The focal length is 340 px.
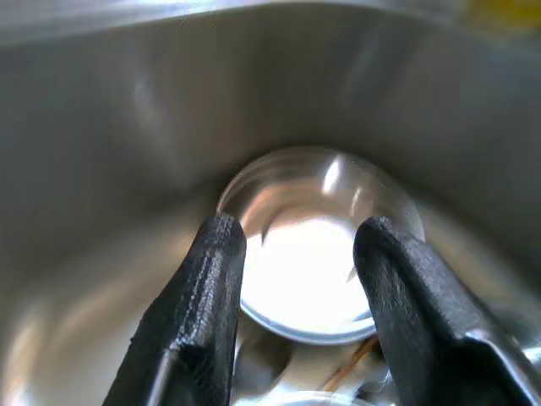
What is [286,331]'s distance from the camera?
27.6cm

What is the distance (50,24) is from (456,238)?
36.9 cm

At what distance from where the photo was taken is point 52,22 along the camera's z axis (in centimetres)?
16.3

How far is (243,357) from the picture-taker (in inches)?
10.32

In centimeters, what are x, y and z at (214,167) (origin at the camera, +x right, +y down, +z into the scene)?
(-5.1, -2.8, 30.5)

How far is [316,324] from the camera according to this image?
0.289 metres

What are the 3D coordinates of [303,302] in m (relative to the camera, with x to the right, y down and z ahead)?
(0.028, 0.090, 0.301)

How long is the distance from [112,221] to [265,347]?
15.4cm

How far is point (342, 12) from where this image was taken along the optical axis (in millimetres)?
264

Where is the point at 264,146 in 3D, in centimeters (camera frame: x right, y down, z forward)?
(-0.7, -5.0, 32.8)

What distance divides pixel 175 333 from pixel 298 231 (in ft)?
0.951

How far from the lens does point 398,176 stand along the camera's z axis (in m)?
0.363

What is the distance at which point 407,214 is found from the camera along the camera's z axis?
1.173 ft

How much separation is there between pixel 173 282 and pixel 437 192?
341mm

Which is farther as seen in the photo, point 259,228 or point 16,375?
point 259,228

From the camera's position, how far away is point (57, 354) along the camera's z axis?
25.5 centimetres

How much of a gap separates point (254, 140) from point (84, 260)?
0.172 metres

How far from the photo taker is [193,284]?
67 mm

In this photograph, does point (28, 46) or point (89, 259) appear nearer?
point (28, 46)

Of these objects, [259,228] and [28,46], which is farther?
[259,228]

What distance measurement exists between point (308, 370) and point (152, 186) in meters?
0.189

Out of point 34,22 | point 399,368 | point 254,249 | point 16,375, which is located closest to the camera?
point 399,368

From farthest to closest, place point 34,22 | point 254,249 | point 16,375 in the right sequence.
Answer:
point 254,249 > point 16,375 > point 34,22
